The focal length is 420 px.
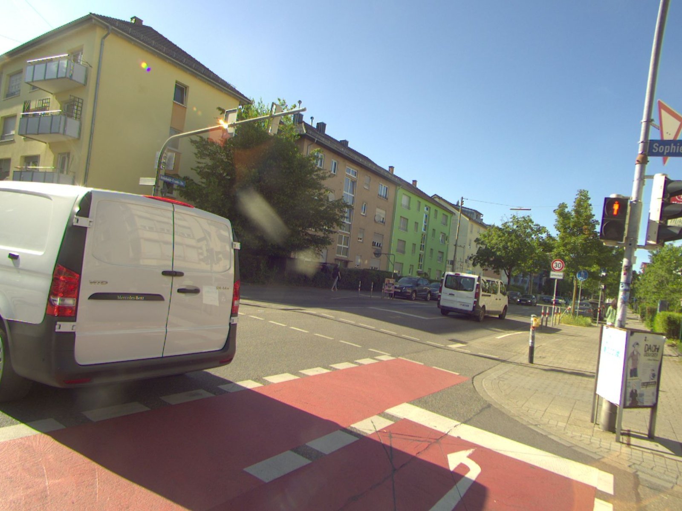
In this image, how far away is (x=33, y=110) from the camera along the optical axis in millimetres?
26423

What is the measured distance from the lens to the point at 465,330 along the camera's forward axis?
14.8 meters

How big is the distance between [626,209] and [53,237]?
6089 mm

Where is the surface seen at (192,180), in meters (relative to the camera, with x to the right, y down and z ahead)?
(-9.22, -4.46, 26.61)

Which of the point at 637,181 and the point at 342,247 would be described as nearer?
the point at 637,181

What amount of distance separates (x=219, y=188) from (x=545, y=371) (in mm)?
17702

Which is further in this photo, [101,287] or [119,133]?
[119,133]

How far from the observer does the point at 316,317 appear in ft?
40.3

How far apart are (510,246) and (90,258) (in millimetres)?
51300

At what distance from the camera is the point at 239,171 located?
74.5 ft

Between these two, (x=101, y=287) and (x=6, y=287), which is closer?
(x=101, y=287)

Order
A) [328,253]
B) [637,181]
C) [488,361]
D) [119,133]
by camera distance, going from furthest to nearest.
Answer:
[328,253]
[119,133]
[488,361]
[637,181]

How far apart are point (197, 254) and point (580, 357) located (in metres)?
10.6

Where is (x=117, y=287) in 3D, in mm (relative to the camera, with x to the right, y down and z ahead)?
(-1642, 231, 3154)

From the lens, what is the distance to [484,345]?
38.7 ft

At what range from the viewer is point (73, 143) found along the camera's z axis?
2278 cm

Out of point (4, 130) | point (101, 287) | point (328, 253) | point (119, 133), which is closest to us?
point (101, 287)

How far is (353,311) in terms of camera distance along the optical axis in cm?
1546

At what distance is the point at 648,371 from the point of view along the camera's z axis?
4.88 m

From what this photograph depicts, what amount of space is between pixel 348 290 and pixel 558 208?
14824 mm

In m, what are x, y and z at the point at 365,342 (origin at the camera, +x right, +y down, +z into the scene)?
(0.55, 1.87, 9.33)

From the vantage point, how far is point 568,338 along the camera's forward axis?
15.3 meters

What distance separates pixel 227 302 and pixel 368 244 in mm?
42239
